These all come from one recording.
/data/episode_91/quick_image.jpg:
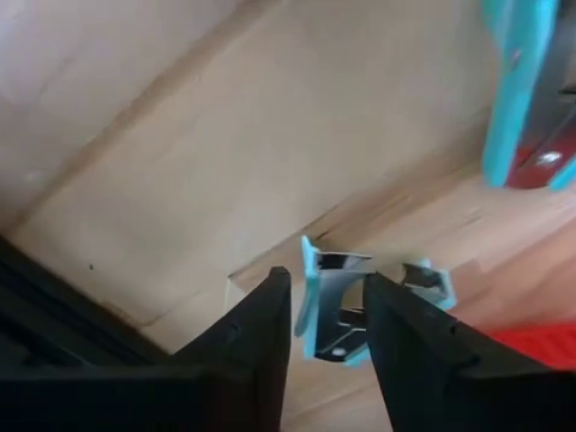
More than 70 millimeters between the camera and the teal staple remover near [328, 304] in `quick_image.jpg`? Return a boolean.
True
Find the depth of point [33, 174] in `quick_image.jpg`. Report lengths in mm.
111 millimeters
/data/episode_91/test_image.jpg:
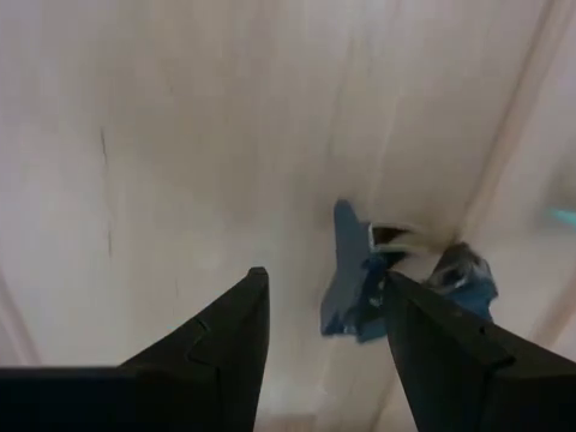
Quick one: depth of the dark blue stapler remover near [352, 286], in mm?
122 millimeters
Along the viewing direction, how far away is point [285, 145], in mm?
107 millimeters
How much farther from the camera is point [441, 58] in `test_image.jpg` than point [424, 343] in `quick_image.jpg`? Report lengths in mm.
34 millimeters
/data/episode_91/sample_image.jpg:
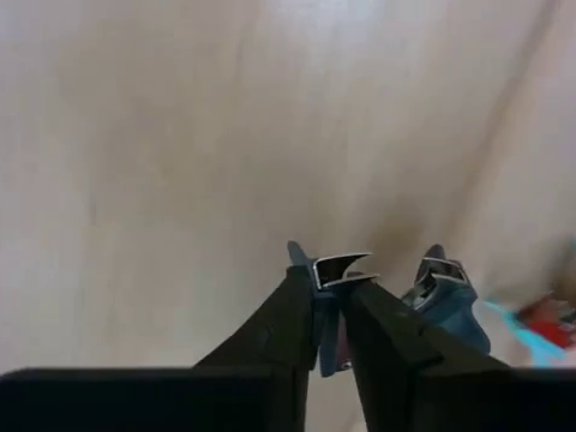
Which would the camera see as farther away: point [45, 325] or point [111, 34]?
Point [45, 325]
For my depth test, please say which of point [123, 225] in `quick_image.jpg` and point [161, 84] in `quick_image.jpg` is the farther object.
Point [123, 225] in `quick_image.jpg`
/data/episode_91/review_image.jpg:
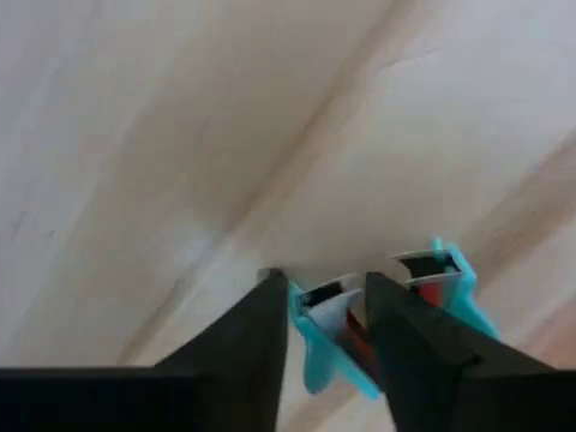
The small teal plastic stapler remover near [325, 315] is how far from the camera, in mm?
104 millimeters
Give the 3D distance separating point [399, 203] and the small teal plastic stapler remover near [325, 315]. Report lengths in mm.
36 millimeters
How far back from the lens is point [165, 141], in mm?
94 millimeters
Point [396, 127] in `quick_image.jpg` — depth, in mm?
106 millimeters
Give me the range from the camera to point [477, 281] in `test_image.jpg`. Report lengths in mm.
120 millimeters
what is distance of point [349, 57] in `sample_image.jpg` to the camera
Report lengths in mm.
101 millimeters
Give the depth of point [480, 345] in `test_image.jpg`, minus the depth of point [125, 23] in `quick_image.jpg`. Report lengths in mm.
-28 millimeters
